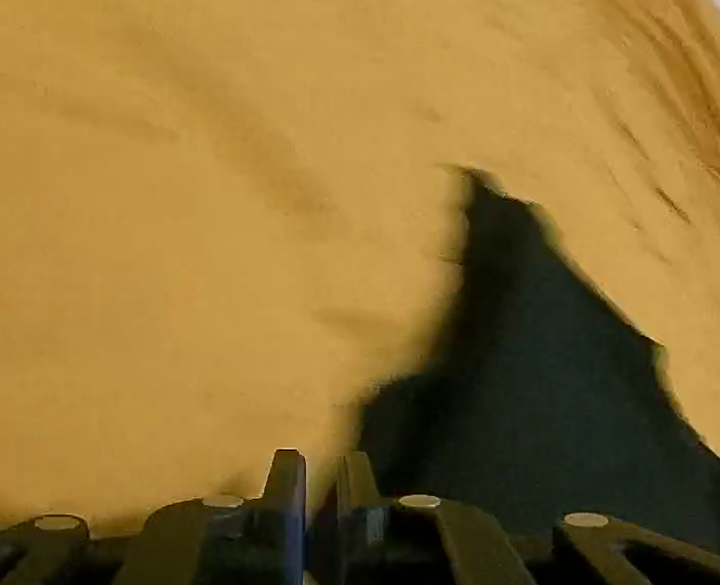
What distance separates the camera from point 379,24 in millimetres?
385

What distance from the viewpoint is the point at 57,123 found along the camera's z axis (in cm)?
15.4

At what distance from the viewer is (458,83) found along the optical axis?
0.451 meters

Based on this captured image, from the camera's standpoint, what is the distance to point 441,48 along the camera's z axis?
1.486ft

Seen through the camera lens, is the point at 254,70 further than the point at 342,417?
Yes

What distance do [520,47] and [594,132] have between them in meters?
0.169

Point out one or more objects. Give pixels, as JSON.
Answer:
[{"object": "small dark green-black cloth garment", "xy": [544, 383]}]

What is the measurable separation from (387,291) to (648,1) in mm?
1431

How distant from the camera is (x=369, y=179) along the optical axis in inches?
11.50

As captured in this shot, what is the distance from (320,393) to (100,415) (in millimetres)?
76

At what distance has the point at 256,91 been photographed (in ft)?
0.815

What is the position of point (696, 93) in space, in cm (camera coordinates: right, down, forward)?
(71.1, -41.4, 146.4)

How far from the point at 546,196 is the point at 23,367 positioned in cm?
43.8

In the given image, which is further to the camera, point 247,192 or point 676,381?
point 676,381

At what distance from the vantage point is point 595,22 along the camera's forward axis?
46.63 inches

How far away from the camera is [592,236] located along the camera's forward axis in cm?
57.1

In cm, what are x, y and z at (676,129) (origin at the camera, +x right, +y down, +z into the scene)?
(63.2, -32.2, 141.2)
